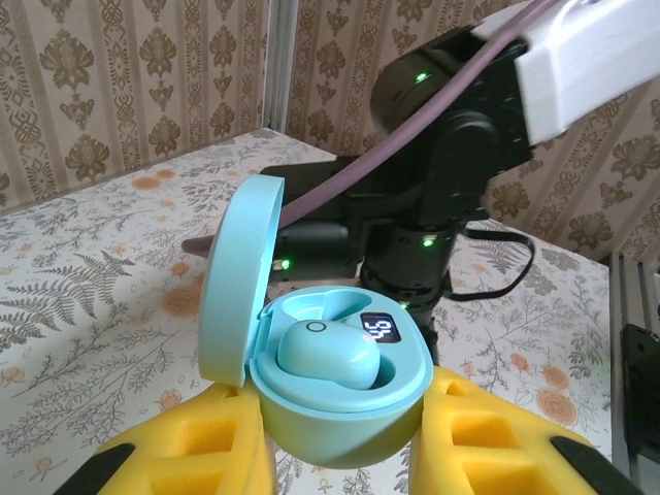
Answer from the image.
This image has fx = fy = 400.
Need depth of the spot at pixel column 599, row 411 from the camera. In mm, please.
406 mm

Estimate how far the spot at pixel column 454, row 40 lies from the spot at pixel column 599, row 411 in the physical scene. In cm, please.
39.9 cm

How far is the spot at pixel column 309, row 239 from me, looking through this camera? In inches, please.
8.6 in

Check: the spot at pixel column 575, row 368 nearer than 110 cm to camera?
yes

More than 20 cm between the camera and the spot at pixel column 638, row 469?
yes

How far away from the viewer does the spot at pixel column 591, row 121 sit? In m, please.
0.621 m

